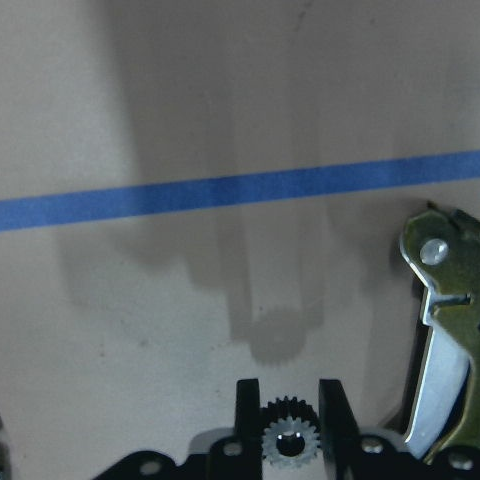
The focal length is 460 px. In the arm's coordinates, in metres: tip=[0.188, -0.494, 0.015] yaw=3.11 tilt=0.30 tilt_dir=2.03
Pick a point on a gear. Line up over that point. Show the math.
Gear: pixel (291, 442)
Spot straight below the gripper: (288, 408)
Gap right in the picture ~ -0.002 m
Gap up in the picture ~ -0.002 m
Picture right, in the arm's axes = (cos(yaw), sin(yaw)) = (cos(3.11), sin(3.11)) = (-1.000, 0.032)
Picture up, in the arm's axes = (-sin(yaw), cos(yaw)) = (-0.032, -1.000)
Move = gap right * picture right + gap up * picture up = -0.002 * (-1.000, 0.032) + (-0.002) * (-0.032, -1.000) = (0.002, 0.002) m
Target = tip + move = (0.188, -0.494) + (0.002, 0.002) = (0.190, -0.492) m
Distance to move = sqrt(0.002**2 + 0.002**2) = 0.003 m
Already lined up (within 0.02 m)? 0.003 < 0.02, so yes
